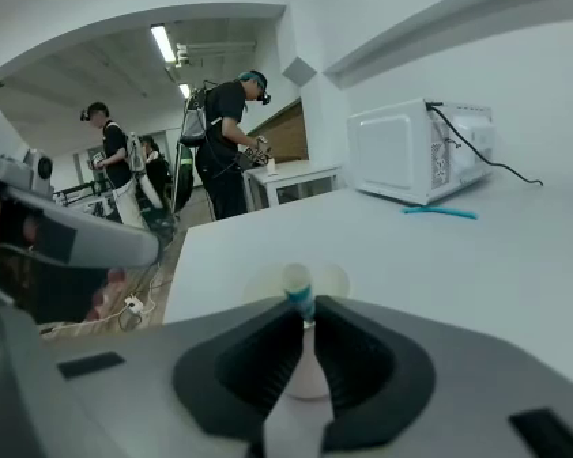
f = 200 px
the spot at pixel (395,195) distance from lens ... 48 cm.
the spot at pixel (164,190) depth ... 254 cm.
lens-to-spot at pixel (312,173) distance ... 128 cm.
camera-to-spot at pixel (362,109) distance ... 121 cm.
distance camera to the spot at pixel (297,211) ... 58 cm.
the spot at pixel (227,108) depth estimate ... 110 cm.
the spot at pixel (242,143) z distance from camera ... 123 cm.
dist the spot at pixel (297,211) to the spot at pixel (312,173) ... 78 cm.
